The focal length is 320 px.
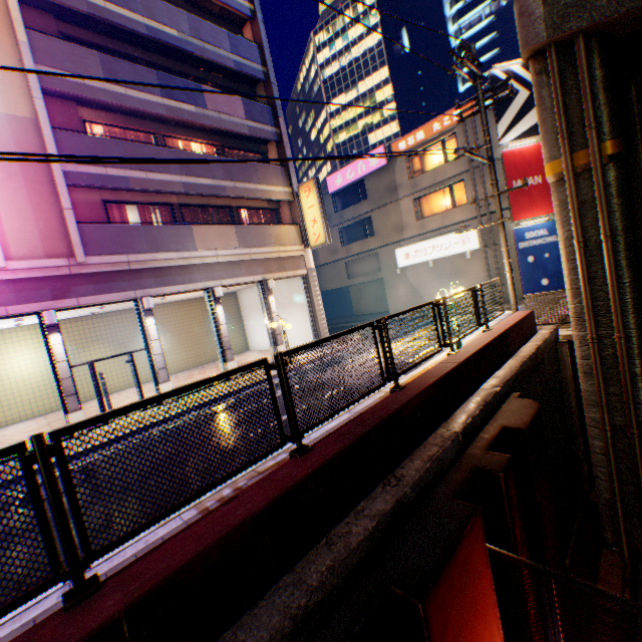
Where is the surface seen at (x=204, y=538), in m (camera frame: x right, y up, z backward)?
(-1.04, -1.92, -2.84)

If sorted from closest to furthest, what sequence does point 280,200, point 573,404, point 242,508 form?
point 242,508
point 573,404
point 280,200

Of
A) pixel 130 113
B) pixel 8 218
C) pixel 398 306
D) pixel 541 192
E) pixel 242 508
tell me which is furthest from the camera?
pixel 398 306

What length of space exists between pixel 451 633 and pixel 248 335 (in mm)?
21412

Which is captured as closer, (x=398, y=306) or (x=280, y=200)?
(x=280, y=200)

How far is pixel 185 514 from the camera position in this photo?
197 inches

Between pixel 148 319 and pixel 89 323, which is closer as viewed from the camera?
pixel 148 319

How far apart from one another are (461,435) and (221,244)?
491 inches

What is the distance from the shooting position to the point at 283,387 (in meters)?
4.20

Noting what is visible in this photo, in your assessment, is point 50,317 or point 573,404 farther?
point 573,404

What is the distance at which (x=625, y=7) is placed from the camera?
677 centimetres

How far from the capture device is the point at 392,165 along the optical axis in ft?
78.6

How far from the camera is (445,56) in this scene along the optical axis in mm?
44938

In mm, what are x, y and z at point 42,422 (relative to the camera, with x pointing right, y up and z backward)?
(-12080, -4418, -13930)

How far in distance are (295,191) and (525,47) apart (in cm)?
1143

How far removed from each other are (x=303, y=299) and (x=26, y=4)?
50.7 feet

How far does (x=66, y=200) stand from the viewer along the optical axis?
414 inches

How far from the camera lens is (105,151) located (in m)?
11.5

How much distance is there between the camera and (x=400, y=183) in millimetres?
23812

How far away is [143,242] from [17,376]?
975 cm

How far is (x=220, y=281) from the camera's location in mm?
14367

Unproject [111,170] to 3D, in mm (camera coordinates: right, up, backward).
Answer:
(-7574, 5467, -11625)

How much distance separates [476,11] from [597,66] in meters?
49.8
